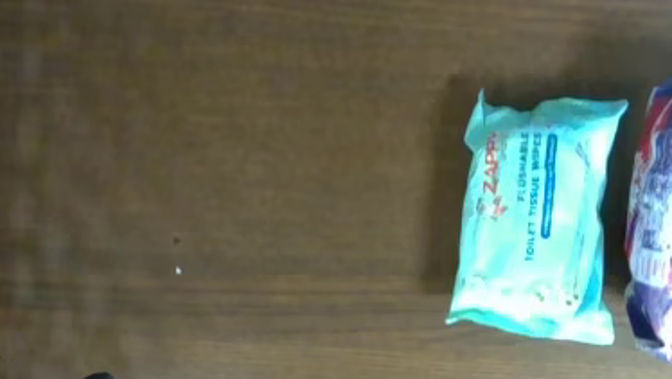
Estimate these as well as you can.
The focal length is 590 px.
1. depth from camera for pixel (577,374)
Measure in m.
I'd estimate 0.305 m.
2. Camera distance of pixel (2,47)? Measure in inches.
13.5 in from the camera.
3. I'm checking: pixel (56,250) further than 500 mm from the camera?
No.
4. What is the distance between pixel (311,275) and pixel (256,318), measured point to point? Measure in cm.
Straight line: 3.9 cm.
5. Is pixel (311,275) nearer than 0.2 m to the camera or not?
No.
